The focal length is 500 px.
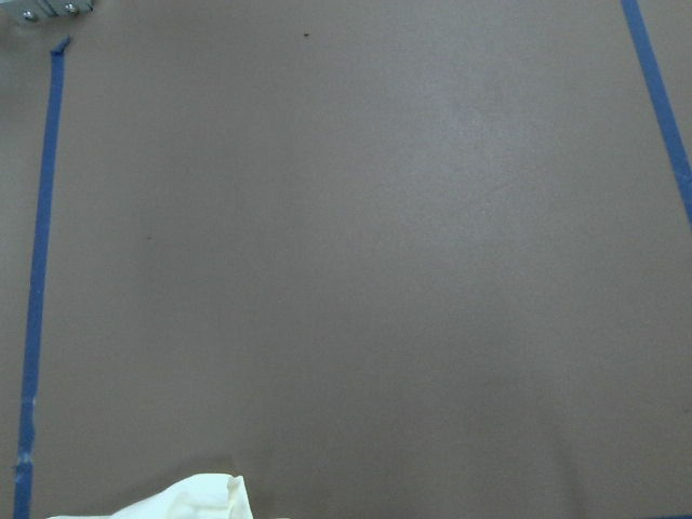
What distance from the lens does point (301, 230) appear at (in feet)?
1.018

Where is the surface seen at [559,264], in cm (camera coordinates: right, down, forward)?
(12.1, 0.4, 28.6)

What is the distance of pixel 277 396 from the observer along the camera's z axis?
0.283 m

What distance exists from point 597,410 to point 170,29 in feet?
1.233

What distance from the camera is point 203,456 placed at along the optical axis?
0.912ft

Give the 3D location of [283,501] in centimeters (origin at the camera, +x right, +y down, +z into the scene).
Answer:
(-3.4, 13.0, 26.7)

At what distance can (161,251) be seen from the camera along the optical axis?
0.317 meters

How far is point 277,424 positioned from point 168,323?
91 millimetres

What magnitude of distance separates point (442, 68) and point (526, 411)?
0.220 m

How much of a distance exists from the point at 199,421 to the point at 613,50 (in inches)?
13.52

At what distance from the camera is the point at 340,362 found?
0.285 m

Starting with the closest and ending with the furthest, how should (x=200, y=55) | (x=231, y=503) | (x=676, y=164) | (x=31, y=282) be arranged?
(x=231, y=503) < (x=676, y=164) < (x=31, y=282) < (x=200, y=55)

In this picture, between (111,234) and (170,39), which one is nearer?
(111,234)

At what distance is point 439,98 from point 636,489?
24.7 cm

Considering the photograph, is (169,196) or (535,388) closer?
(535,388)

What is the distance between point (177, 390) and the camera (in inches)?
11.43

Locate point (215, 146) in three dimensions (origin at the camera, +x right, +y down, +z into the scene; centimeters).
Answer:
(-8.8, -7.5, 33.5)

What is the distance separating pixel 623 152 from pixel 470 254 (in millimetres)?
112

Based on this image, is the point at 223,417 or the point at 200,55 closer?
the point at 223,417

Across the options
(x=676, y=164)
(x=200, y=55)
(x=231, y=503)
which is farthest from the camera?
(x=200, y=55)

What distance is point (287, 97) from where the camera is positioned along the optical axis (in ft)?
1.113

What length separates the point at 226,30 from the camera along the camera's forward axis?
0.361 meters

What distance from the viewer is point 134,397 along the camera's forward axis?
0.292 meters
